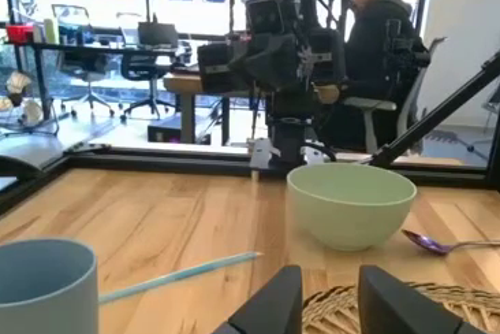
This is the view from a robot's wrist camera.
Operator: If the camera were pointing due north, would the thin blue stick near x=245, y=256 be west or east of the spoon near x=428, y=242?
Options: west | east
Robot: west
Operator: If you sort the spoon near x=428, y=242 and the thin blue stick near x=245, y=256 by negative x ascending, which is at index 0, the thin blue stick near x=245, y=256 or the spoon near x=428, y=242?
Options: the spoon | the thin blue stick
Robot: the spoon
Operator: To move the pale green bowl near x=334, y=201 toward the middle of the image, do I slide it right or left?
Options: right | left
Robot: left
